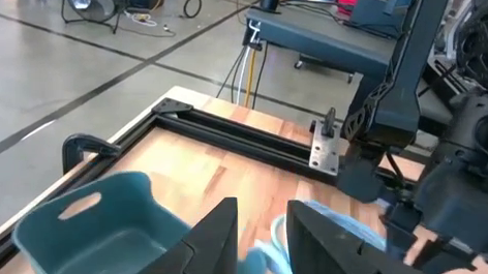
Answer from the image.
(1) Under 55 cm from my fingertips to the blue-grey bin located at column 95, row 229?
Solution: yes
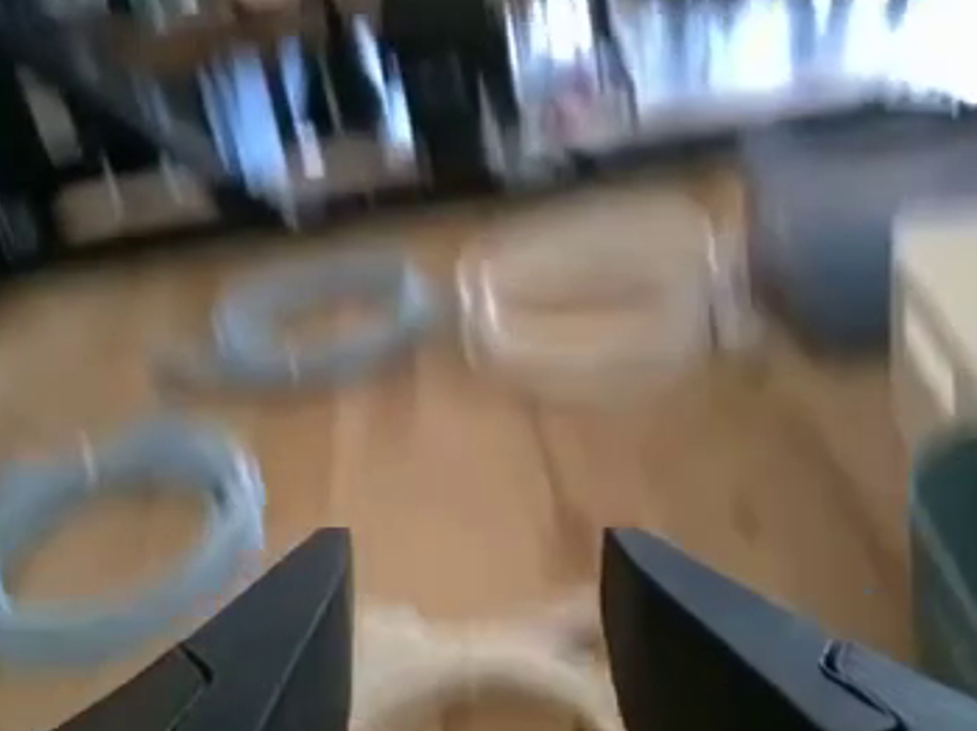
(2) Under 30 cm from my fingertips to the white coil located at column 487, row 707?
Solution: yes
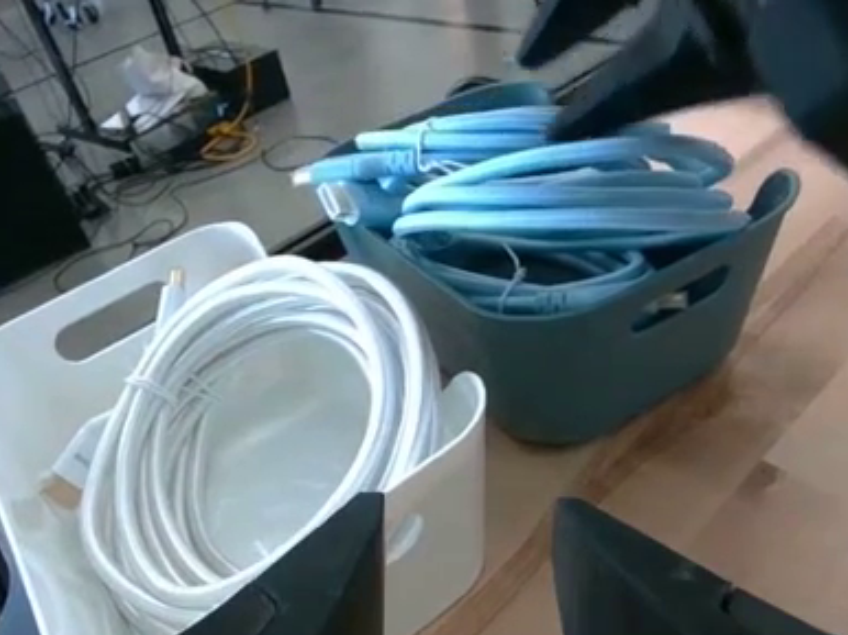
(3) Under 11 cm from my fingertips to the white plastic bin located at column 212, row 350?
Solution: no
